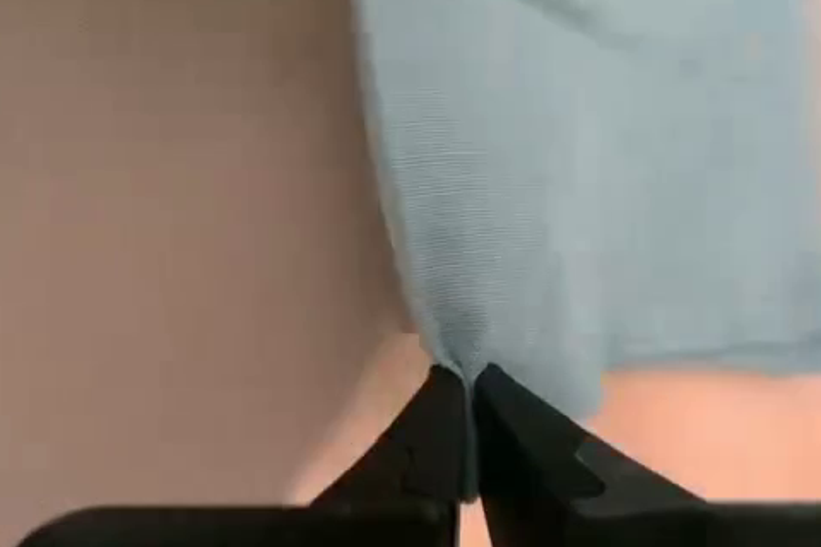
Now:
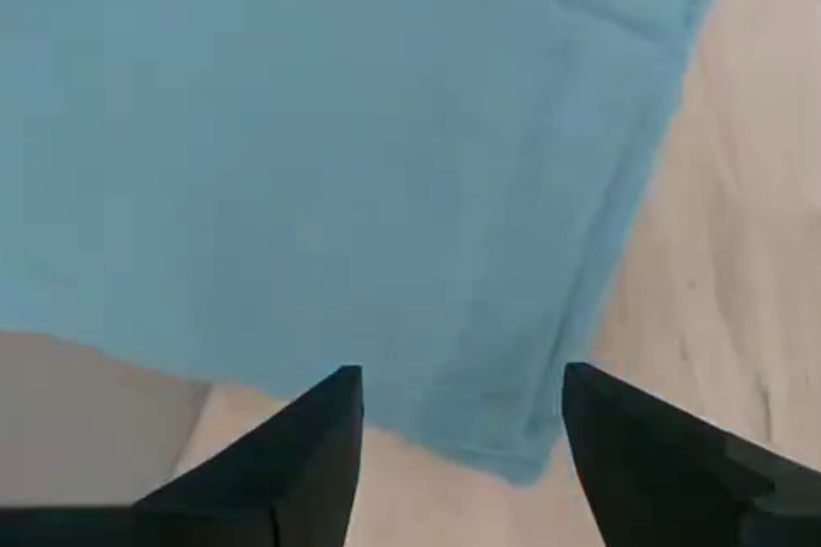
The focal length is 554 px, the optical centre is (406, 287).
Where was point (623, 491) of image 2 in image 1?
on the gripper
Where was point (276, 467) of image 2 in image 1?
on the gripper
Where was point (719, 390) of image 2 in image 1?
[700, 376]
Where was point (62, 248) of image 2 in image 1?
[266, 248]
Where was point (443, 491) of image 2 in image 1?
hidden
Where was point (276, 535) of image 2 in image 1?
on the gripper
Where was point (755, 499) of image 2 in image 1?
on the gripper
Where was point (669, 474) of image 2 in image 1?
on the gripper
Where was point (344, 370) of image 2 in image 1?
on the gripper
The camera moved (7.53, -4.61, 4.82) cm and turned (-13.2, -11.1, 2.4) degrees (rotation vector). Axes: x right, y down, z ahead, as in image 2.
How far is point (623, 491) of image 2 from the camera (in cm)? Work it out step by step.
Match in image 1: it moves with the camera, so can't triangulate
Depth ~ 8.2 cm
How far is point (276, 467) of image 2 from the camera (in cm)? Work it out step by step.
Match in image 1: it moves with the camera, so can't triangulate
Depth ~ 6.4 cm
